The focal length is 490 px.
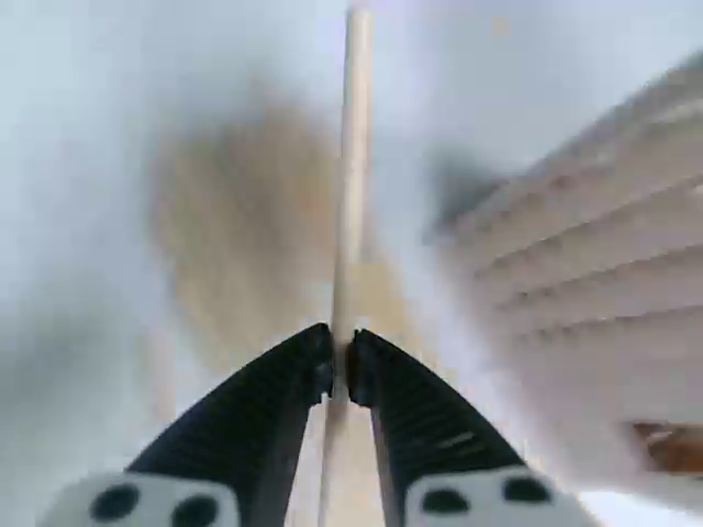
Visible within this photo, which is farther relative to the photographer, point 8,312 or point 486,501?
point 8,312

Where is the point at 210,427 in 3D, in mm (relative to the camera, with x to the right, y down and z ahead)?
(-29, 31, 94)

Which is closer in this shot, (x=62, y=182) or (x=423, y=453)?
(x=423, y=453)

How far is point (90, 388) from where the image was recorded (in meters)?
0.189

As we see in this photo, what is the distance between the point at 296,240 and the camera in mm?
223

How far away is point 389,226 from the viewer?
0.237 meters

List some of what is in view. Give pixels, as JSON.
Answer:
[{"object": "single chopstick", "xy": [354, 165]}]

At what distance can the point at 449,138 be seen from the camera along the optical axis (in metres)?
0.256

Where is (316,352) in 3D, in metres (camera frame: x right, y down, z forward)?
(-0.012, 0.022, 0.124)

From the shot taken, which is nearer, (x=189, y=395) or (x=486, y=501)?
(x=486, y=501)

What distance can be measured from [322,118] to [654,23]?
23.2 cm

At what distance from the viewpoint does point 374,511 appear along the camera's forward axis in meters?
0.207

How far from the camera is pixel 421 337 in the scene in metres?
0.230

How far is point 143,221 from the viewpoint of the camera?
0.207 meters

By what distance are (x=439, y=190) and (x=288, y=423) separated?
172 millimetres

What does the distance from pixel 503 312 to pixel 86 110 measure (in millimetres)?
198

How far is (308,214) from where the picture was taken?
0.227m

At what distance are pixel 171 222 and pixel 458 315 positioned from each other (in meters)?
0.136
